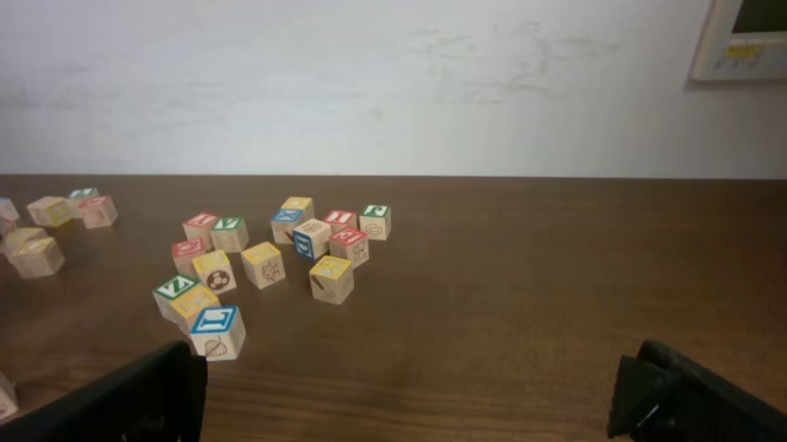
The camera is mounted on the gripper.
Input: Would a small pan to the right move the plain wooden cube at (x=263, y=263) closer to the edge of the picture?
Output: yes
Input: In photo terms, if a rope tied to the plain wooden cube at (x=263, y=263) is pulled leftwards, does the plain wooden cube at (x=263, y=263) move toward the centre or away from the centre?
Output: away from the centre
